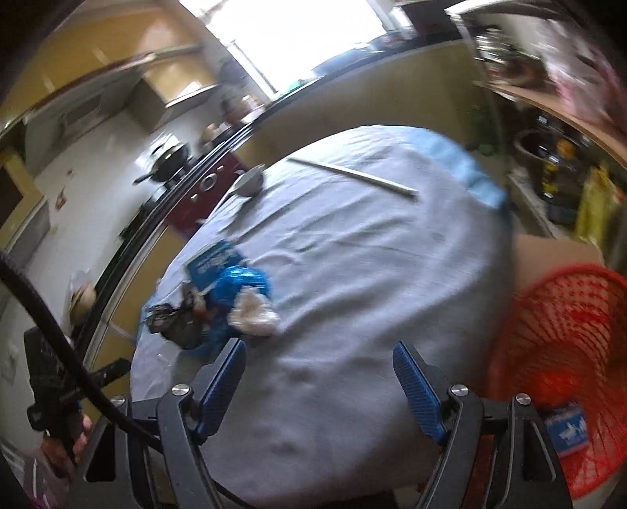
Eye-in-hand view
Please identify which of the surface at column 209, row 188 and the blue wrapper near column 231, row 282 is nearest the camera.
The blue wrapper near column 231, row 282.

Depth to the surface at column 274, row 156, please. Round it.
Its depth is about 143 centimeters.

How far does the camera sit from the surface at column 369, row 172? Round it.
Estimated at 37 centimeters.

How far does the camera sit from the surface at column 243, row 209? Round it.
Roughly 61 centimeters from the viewpoint.

farther from camera: the surface at column 351, row 414 than the surface at column 167, row 210? (yes/no)
no

Depth estimate for the surface at column 316, row 127, please. Round it.
It's 126 centimeters away.

